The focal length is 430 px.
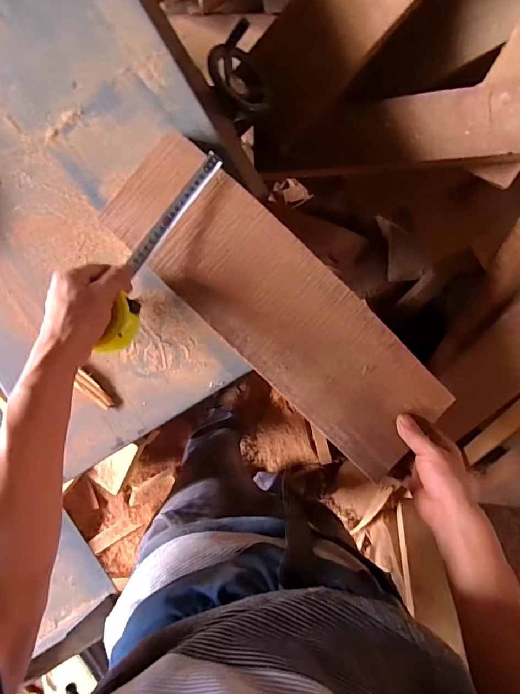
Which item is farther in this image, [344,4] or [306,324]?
[344,4]

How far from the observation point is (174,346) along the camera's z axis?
1.835ft

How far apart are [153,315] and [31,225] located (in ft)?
0.611

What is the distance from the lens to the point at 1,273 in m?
0.545

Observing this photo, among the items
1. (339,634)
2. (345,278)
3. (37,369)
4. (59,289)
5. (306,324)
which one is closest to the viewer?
(339,634)

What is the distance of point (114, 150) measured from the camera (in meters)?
0.552

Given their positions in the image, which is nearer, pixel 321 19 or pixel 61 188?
pixel 61 188

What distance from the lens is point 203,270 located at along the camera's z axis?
1.758ft

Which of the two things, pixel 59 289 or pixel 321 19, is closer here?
pixel 59 289

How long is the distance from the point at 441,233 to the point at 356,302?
450mm

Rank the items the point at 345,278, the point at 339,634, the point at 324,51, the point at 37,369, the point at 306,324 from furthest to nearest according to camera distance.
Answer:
the point at 345,278, the point at 324,51, the point at 306,324, the point at 37,369, the point at 339,634

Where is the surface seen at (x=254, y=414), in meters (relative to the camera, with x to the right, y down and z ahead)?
(-0.015, 0.196, 1.262)

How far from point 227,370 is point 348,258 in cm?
76.0

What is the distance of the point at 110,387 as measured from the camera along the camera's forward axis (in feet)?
1.816

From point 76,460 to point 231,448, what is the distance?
29.5cm

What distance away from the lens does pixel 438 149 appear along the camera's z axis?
705 millimetres

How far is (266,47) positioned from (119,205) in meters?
0.411

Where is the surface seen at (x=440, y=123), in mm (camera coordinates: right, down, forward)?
(289, -358, 695)

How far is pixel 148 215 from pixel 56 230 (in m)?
0.121

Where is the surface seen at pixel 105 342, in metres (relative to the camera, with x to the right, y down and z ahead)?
(-0.164, -0.004, 0.460)

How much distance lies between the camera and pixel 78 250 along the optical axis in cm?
54.8

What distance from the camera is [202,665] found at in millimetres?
262

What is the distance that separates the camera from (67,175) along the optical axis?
54.8cm
